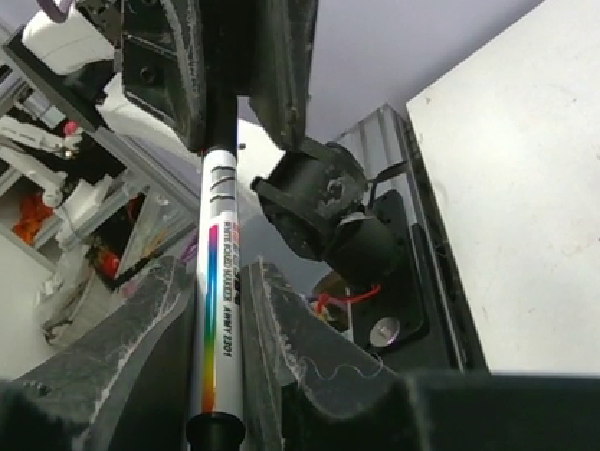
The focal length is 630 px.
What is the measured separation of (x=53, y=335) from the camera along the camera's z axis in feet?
8.899

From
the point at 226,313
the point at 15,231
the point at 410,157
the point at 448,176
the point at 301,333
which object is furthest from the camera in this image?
the point at 15,231

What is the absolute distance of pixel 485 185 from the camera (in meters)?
0.588

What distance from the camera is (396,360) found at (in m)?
0.519

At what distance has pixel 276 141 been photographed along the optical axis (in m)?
0.205

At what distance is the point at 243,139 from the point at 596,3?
1.282ft

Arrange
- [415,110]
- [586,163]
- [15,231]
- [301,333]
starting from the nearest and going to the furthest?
1. [301,333]
2. [586,163]
3. [415,110]
4. [15,231]

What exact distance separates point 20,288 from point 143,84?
295.3cm

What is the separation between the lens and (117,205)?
145.4 cm

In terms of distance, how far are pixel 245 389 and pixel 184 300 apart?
2.1cm

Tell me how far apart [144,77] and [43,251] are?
3.099 m

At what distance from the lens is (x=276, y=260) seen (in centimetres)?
76.0

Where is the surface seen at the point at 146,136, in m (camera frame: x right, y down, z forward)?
(-0.151, -0.087, 0.594)

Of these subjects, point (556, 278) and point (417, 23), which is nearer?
point (556, 278)

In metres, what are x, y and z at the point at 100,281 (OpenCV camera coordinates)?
(-0.876, 0.246, 2.665)

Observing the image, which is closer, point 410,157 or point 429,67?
point 410,157

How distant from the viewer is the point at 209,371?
11.4 centimetres

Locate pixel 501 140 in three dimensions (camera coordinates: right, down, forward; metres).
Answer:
(0.189, -0.081, 0.614)

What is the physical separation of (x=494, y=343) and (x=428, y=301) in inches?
3.04

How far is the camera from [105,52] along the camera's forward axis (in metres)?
0.490

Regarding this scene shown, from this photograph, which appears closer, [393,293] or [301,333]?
[301,333]

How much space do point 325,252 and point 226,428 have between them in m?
0.446

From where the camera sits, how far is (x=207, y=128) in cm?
19.4
